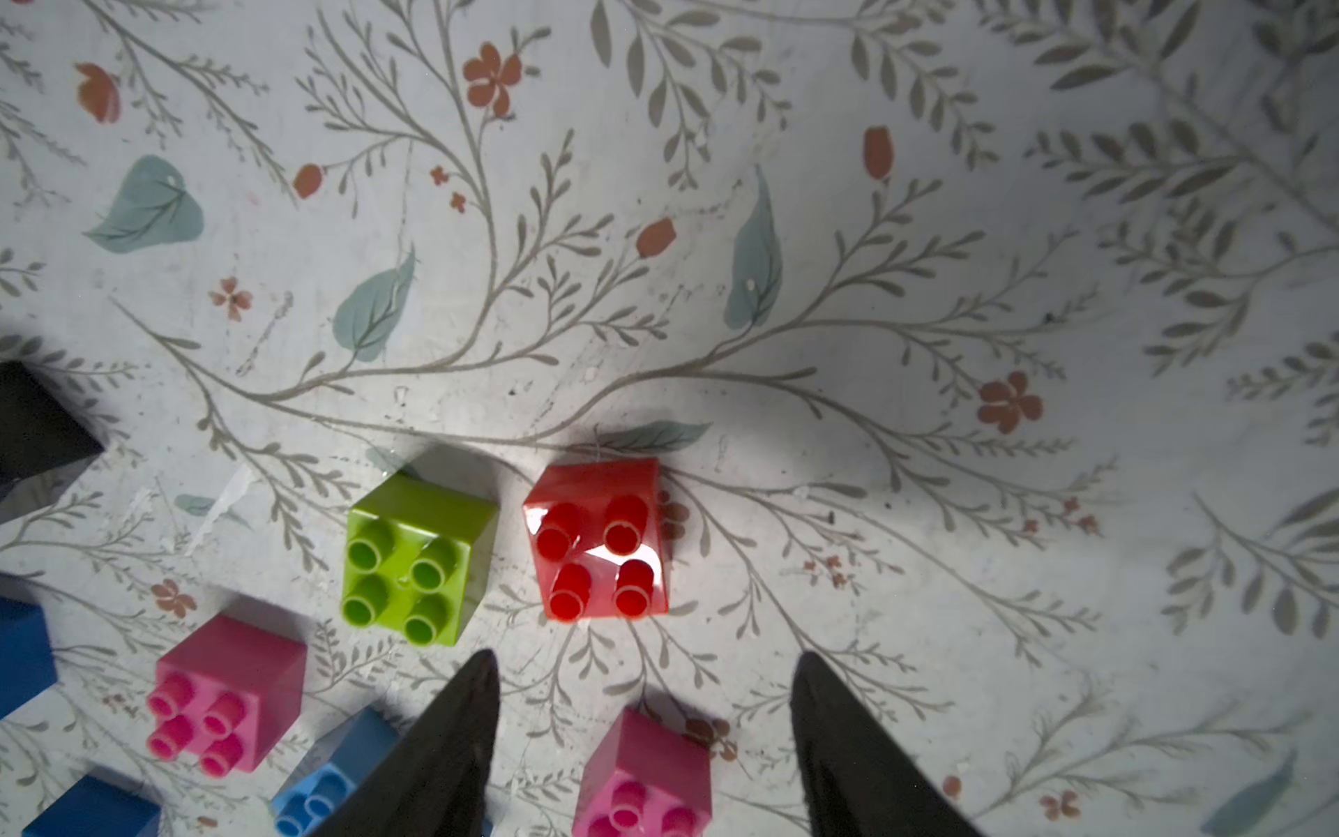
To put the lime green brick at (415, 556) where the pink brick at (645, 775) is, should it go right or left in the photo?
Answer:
right
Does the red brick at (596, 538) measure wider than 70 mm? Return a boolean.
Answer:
false
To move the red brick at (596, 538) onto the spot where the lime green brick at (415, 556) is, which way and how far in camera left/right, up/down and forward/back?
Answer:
left 46 mm, down 6 mm, forward 6 mm
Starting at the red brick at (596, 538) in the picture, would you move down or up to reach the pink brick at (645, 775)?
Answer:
down
